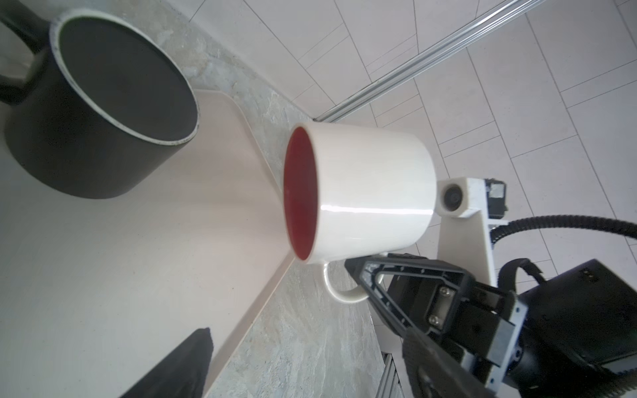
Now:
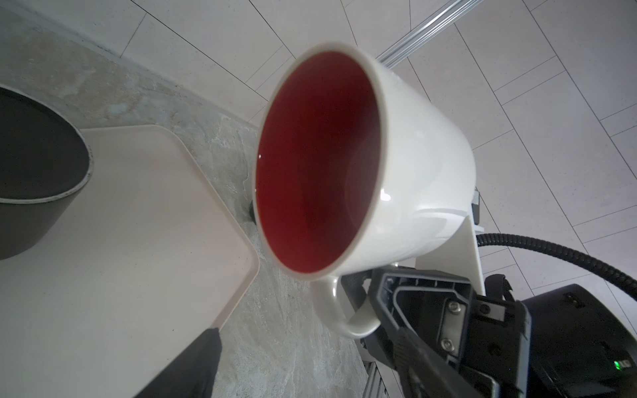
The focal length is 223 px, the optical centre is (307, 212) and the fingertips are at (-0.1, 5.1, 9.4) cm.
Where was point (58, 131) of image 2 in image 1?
[175, 82]
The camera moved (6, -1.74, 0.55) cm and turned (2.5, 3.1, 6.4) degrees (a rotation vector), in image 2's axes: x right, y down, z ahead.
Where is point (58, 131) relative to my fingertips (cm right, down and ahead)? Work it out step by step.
In image 1: (175, 82)
Lens distortion: small
Without the rotation = (175, 82) rotated by (-2.5, -3.1, -6.4) degrees = (148, 107)
Parallax in x = 148 - 58 = 90 px
Pixels from centre = 148 - 307 = -159 px
Depth = (focal length · move right - pixels from centre · move ahead) / parallax = (223 · 6 - (-159) · 0.55) / 90 = (1338 - (-87.45)) / 90 = 1425.45 / 90 = 15.8 cm
Right of the camera ≈ -17.7 cm
Down from the camera ≈ -5.5 cm
From the fingertips = (right, down, depth) - fingertips = (-17.7, -5.5, 15.8) - (-0.1, 5.1, 9.4) = (-17.6, -10.6, 6.4) cm
Between the fingers? no
